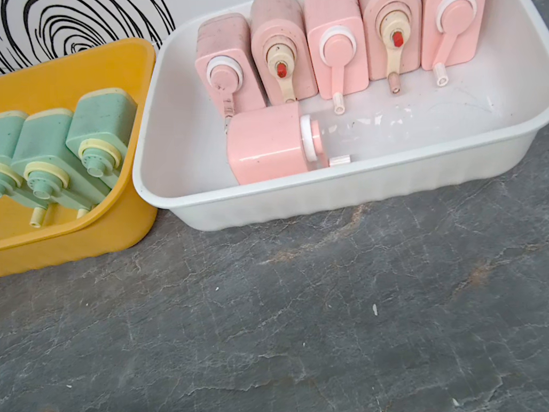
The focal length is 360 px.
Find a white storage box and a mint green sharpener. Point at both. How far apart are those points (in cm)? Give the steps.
White storage box: pixel (429, 155), depth ≈ 25.4 cm
Mint green sharpener: pixel (105, 111), depth ≈ 34.7 cm
Difference in the image plane ≈ 29.1 cm
Depth difference = 34.7 − 25.4 = 9.3 cm
Total distance = √(difference in the image plane² + depth difference²) = √(29.1² + 9.3²) = 30.5 cm
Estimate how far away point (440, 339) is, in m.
0.27
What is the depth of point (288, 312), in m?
0.30
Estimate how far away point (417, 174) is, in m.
0.28
